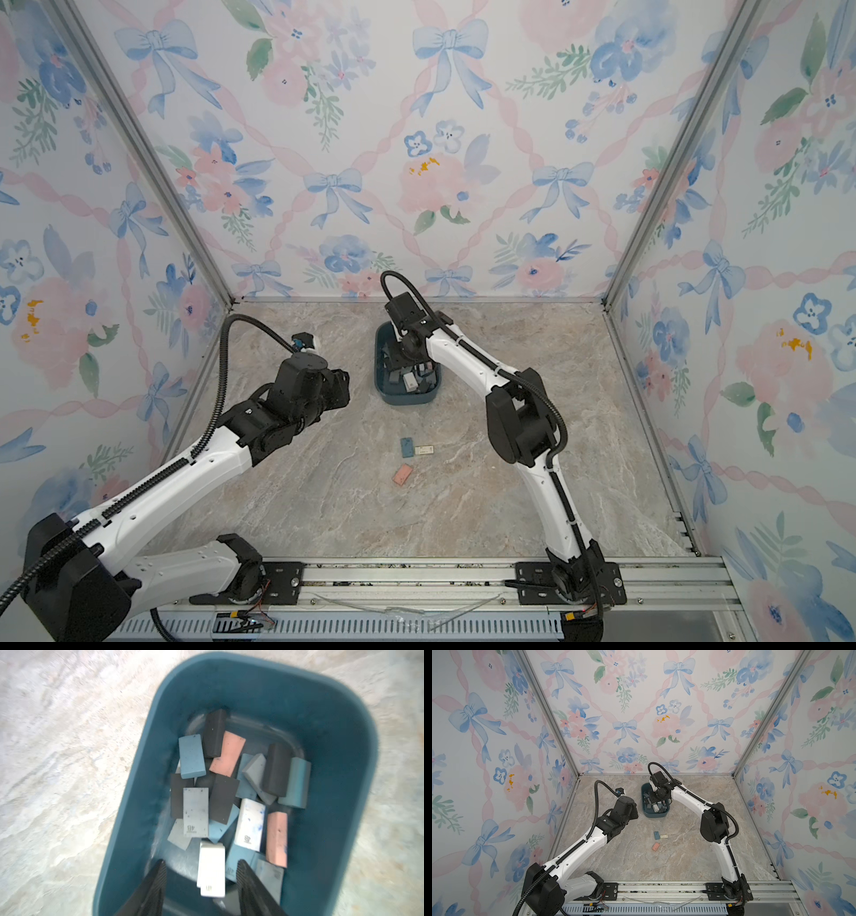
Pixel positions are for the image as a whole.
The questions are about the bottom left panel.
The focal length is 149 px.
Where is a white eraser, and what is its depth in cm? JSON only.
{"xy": [212, 870], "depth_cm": 14.8}
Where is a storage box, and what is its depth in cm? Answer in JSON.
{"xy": [344, 765], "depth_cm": 11.4}
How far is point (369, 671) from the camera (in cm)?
16.3
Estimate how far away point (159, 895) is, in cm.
8.2
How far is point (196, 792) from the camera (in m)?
0.144
